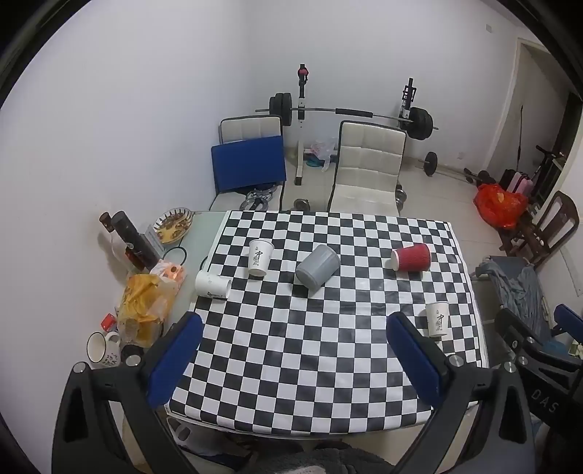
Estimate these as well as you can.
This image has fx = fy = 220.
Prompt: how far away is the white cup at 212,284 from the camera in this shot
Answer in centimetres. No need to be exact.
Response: 56 cm.

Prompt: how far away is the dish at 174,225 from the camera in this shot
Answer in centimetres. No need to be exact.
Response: 76 cm.

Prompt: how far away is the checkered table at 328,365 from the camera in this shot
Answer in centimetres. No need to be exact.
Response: 48 cm.

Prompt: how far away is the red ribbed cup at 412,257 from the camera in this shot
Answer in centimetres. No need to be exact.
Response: 58 cm.

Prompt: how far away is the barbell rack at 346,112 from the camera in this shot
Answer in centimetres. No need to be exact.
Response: 166 cm.

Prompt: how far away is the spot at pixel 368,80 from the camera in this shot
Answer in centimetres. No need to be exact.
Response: 162 cm.

